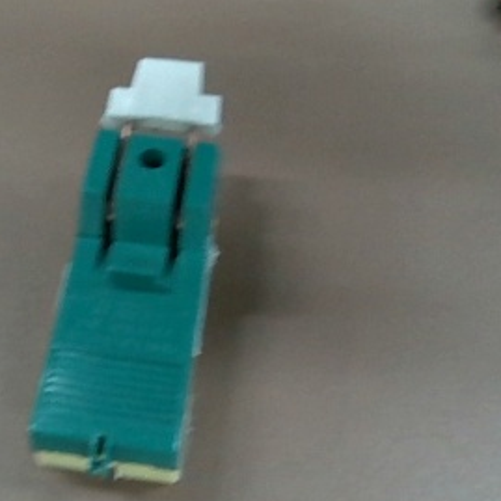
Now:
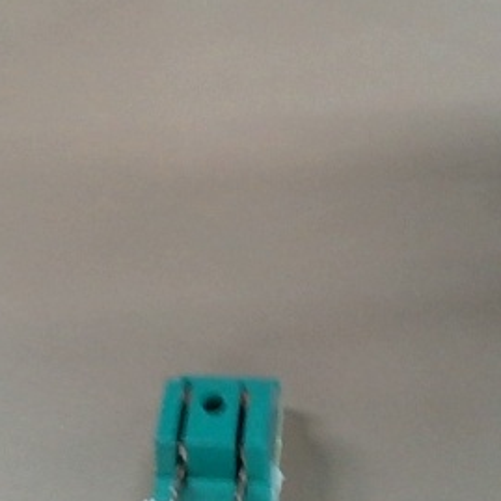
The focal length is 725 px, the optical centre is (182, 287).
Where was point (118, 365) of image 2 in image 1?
[37, 131]
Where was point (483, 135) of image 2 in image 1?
out of view
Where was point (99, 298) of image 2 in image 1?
[19, 58]
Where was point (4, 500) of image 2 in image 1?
out of view
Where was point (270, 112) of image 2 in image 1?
out of view
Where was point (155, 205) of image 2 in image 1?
out of view
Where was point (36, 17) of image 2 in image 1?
out of view
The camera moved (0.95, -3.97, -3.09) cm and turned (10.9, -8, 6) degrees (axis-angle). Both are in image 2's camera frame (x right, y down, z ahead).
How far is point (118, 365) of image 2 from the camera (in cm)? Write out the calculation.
Same point in image 1: (37, 131)
Lens distortion: small
Without the rotation = (37, 131) rotated by (-10.9, 8, -6) degrees = (134, 283)
Shift in y = 283 - 365 = -82 px
Pixels from centre = 283 - 287 = -4 px
Depth = (focal length · move down - pixels from centre · move ahead) / shift = (725 · (-3.97) - (-4) · (-3.09)) / (-82) = (-2878.25 - 12.36) / (-82) = -2890.61 / (-82) = 35.3 cm
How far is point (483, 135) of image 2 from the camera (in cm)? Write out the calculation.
Same point in image 1: out of view, so can't triangulate
Depth by eye ≈ 42.1 cm
